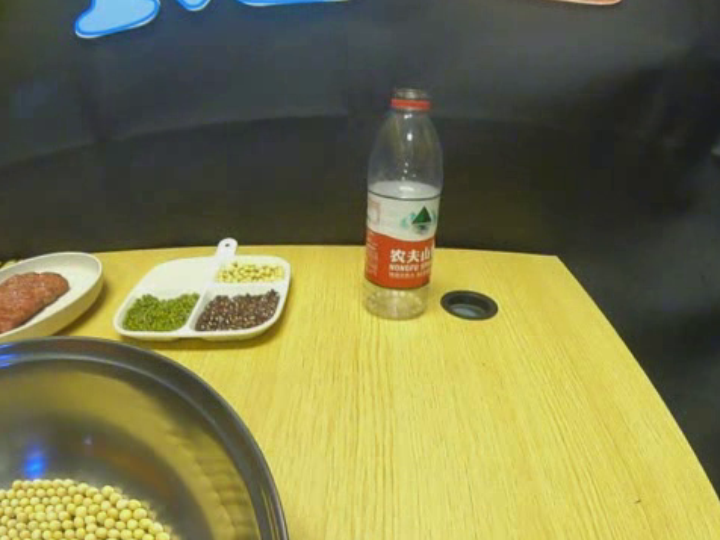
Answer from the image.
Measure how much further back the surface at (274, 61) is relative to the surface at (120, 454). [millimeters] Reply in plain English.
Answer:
Looks like 306 mm.
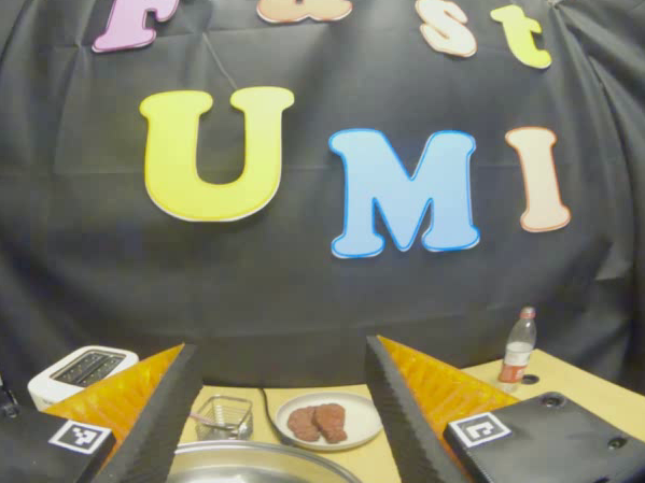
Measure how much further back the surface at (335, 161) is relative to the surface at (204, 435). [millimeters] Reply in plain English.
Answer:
Looks like 259 mm.
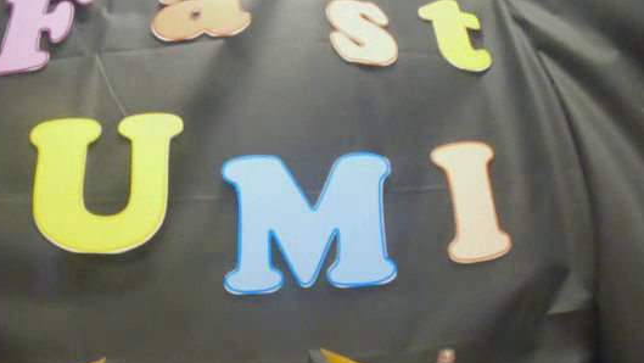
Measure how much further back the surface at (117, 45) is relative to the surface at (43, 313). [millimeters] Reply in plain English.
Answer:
Looks like 215 mm.
